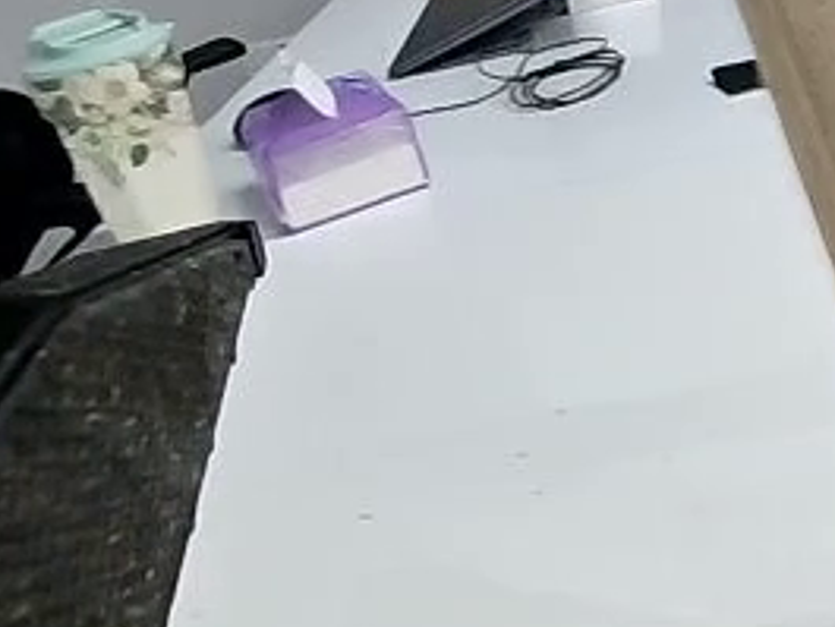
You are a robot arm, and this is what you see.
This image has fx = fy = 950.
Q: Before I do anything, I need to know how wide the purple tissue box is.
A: 3.9 inches.
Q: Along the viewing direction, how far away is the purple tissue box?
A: 22.7 inches.
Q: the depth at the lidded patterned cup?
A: 21.0 inches.
